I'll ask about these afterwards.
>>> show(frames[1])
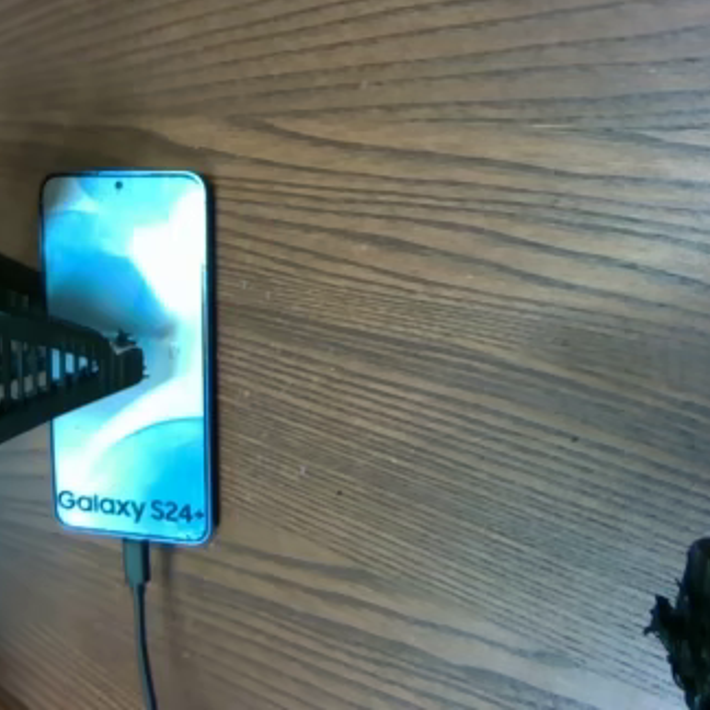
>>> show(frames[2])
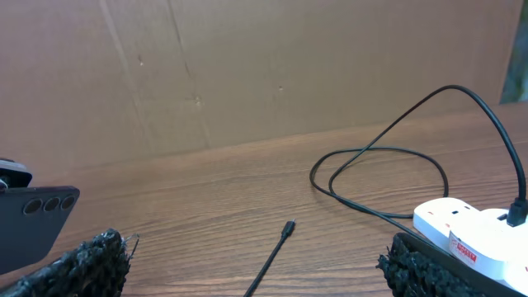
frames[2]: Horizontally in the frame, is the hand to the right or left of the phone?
right
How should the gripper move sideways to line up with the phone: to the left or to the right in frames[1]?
left
